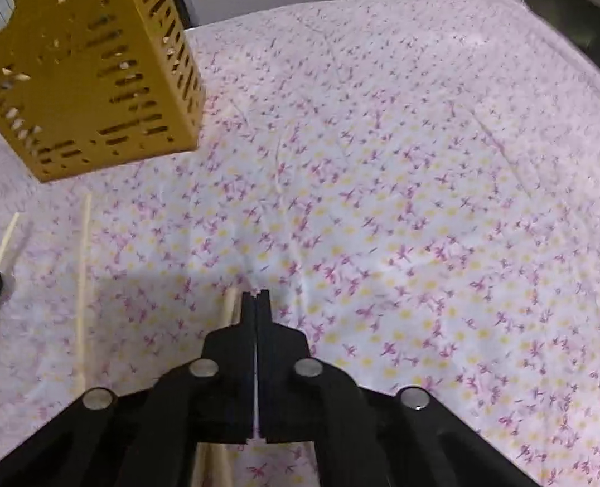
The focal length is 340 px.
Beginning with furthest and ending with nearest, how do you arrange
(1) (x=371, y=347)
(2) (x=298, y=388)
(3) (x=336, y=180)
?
1. (3) (x=336, y=180)
2. (1) (x=371, y=347)
3. (2) (x=298, y=388)

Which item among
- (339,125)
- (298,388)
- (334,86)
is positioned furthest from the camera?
(334,86)

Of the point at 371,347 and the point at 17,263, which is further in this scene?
the point at 17,263

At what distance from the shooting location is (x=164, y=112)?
0.193 metres

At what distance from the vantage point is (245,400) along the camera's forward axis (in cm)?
7.5

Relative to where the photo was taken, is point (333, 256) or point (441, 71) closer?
point (333, 256)

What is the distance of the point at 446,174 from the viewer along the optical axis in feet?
0.598

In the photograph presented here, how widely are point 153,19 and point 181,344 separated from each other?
180mm

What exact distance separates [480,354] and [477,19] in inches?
13.43

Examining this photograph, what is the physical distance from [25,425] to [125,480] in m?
0.160

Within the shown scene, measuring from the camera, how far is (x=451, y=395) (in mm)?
126

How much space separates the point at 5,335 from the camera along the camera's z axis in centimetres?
15.6

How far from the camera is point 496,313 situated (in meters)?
0.140

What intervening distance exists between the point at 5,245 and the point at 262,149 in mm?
214

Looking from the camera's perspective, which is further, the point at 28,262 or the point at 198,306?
the point at 28,262

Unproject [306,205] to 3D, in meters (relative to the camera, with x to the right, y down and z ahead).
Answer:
(0.004, -0.020, 0.183)

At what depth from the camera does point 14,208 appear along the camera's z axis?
21.2cm

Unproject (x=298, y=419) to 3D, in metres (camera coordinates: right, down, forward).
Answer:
(0.001, 0.041, 0.072)

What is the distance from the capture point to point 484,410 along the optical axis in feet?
0.394

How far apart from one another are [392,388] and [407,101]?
0.183 metres

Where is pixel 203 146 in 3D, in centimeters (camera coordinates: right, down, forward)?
(-6.5, -6.6, 21.9)

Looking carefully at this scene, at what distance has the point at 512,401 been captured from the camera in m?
0.119

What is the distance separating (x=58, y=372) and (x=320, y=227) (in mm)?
165
